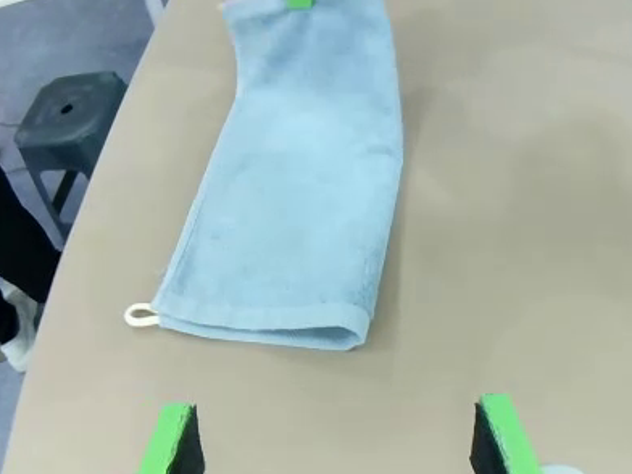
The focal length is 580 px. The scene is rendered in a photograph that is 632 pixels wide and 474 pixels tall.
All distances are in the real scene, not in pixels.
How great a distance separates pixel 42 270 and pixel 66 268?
0.799m

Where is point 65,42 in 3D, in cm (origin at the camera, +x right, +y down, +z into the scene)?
(-111.6, -87.1, 235.4)

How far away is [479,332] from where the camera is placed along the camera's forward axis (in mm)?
397

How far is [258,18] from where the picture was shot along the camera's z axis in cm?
51.1

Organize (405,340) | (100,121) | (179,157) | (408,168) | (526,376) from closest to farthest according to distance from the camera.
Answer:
1. (526,376)
2. (405,340)
3. (408,168)
4. (179,157)
5. (100,121)

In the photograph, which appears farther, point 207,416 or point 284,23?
point 284,23

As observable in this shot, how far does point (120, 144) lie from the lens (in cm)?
56.4

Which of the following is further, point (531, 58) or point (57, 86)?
point (57, 86)

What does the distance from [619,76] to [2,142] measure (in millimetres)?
2141

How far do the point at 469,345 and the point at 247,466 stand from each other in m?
0.173

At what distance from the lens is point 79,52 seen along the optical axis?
228.8 centimetres

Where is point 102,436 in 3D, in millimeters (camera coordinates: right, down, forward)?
(-156, 142, 388)

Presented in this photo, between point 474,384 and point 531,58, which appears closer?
point 474,384

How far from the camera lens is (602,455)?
33.3 cm

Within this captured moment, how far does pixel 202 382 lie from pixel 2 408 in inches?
51.13

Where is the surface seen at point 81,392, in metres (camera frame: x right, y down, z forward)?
(-0.180, 0.117, 0.412)

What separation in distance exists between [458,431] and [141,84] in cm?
48.8

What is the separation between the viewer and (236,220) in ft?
1.585

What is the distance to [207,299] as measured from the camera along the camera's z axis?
1.449 ft

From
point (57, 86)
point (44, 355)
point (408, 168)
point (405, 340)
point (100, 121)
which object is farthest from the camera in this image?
point (57, 86)

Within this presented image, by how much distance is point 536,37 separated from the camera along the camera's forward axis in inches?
22.84

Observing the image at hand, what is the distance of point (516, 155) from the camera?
48.7 centimetres

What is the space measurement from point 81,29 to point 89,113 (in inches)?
52.62
